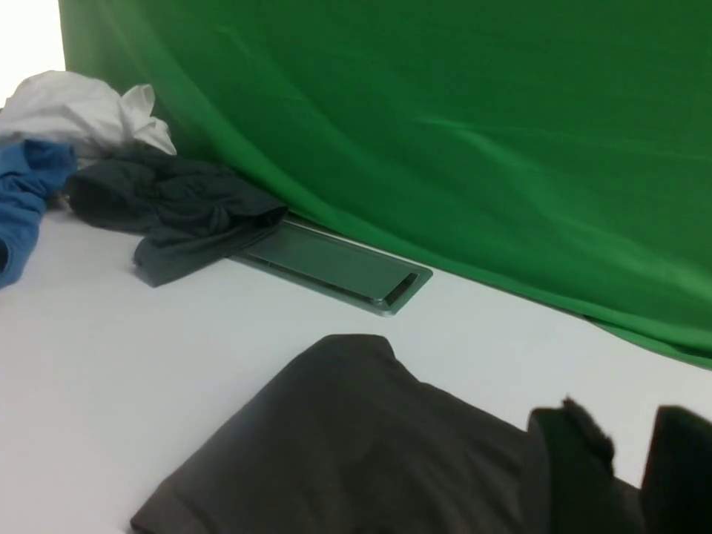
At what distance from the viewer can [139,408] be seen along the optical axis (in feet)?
1.864

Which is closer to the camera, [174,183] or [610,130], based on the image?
[610,130]

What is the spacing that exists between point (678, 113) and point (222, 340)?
0.470 m

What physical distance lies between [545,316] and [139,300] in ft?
1.412

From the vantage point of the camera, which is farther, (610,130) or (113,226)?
(113,226)

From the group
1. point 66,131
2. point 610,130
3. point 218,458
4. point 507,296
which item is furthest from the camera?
point 66,131

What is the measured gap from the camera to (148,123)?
2.871ft

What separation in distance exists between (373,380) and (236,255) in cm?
29.1

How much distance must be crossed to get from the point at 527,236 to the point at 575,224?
0.174 ft

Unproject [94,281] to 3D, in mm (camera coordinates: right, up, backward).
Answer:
(-284, -16, -736)

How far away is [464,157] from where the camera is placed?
732 mm

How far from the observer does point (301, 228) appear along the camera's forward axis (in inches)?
34.08

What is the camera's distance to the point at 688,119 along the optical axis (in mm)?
603

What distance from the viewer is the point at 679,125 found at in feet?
1.998

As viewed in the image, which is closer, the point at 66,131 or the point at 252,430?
the point at 252,430

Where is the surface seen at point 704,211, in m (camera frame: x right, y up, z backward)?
(0.325, 0.052, -0.627)

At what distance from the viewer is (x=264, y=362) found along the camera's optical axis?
0.629 metres

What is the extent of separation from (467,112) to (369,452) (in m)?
0.381

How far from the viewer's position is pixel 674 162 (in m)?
0.623

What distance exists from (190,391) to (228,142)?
41.0cm

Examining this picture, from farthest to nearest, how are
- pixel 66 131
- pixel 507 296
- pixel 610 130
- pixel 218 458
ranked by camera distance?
pixel 66 131 → pixel 507 296 → pixel 610 130 → pixel 218 458

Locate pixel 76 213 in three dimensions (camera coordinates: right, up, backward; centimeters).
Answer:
(-35.6, 6.8, -86.8)

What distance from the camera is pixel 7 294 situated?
707mm
